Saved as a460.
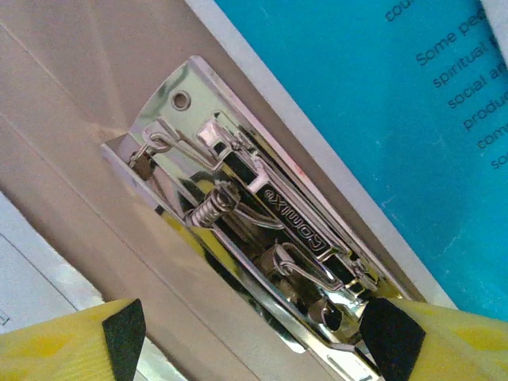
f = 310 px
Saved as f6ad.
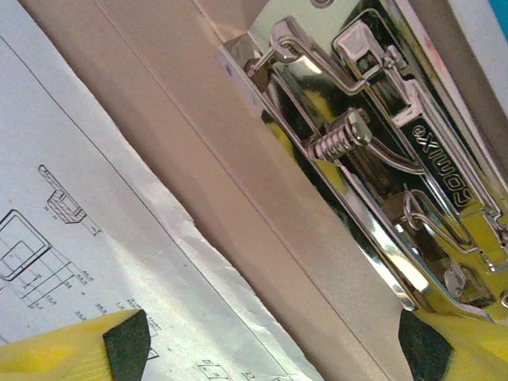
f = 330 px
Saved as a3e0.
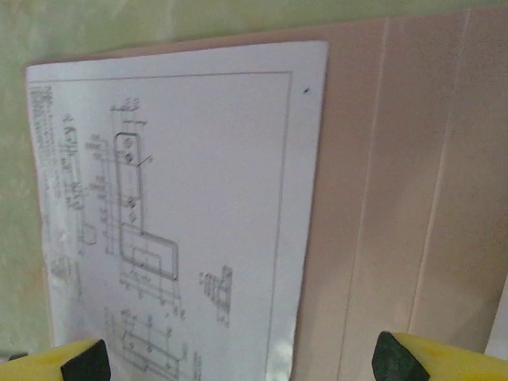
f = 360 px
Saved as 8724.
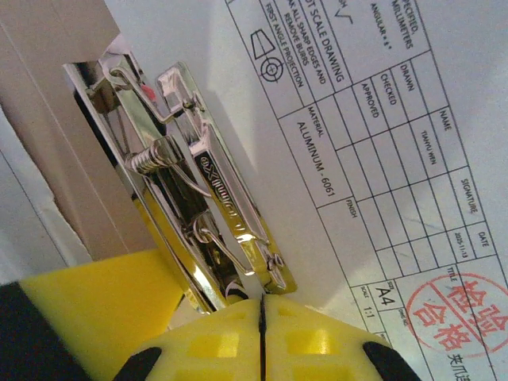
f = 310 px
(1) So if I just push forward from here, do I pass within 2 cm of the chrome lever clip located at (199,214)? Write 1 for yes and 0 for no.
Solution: 0
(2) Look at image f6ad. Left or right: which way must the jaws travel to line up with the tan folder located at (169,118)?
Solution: left
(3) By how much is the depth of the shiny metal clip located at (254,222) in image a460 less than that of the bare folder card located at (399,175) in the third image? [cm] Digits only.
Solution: 2.2
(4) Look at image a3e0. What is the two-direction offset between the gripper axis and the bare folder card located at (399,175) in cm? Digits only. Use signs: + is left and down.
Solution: [-4.9, -3.7]
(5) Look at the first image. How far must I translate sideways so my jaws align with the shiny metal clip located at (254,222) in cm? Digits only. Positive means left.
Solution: +0.2
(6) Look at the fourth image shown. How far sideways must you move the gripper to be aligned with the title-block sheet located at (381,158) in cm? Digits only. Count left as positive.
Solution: -2.6
